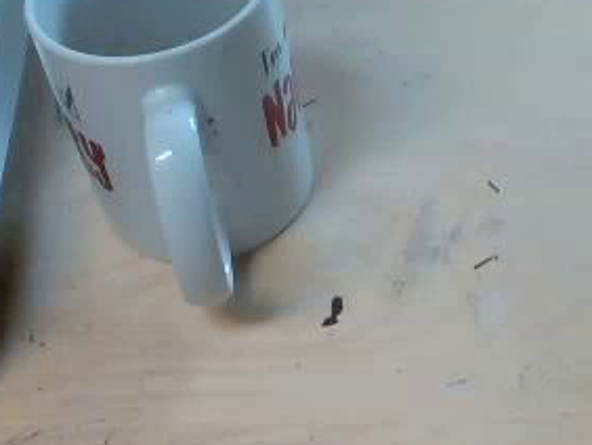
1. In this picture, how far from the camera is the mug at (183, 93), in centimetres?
Roughly 40.1 cm from the viewpoint.
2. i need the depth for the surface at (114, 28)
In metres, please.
Around 0.459 m.
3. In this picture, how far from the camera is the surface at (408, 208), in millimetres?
Roughly 463 mm from the viewpoint.
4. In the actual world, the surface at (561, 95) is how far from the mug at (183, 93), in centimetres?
That's roughly 16.5 cm.
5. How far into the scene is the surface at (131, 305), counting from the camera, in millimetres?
452 mm from the camera.
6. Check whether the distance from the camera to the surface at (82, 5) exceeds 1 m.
no
